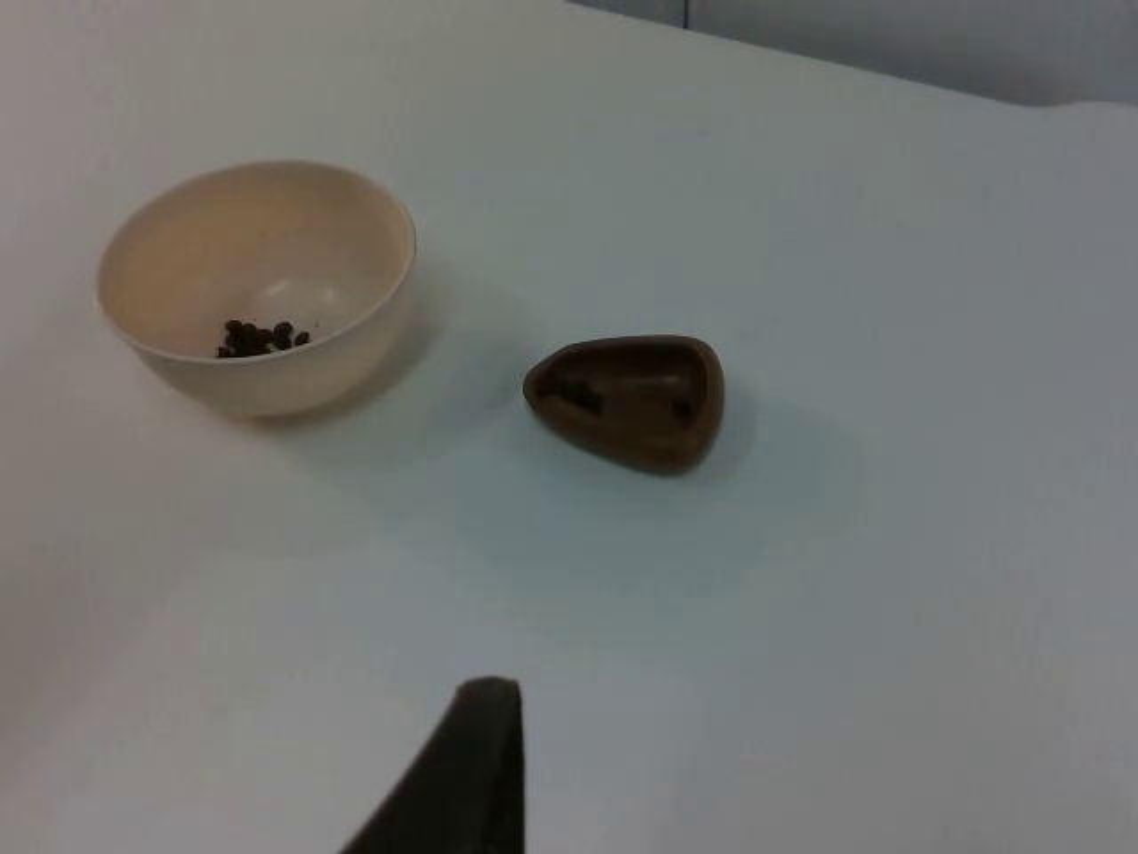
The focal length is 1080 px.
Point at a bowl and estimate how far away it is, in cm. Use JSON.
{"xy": [306, 244], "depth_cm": 57.1}
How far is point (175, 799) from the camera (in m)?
0.41
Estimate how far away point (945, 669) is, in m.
0.43
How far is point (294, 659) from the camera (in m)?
0.44
